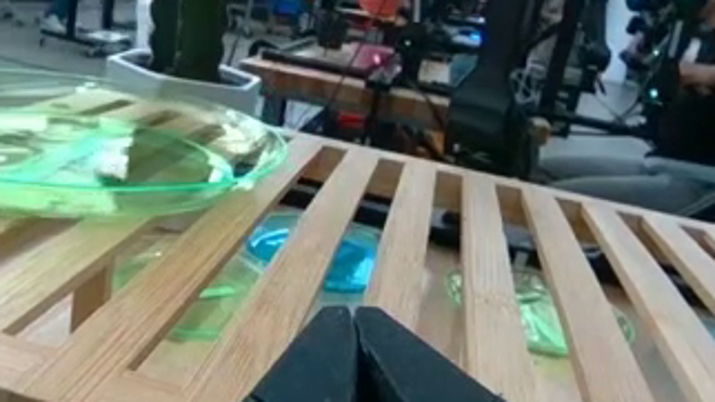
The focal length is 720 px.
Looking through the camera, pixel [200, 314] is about 8.1 inches away.
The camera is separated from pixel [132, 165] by 10.8 inches.
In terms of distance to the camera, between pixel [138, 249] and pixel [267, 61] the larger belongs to pixel [267, 61].
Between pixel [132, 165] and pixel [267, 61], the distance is 69.6 inches.
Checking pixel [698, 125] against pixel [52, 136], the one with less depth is pixel [52, 136].
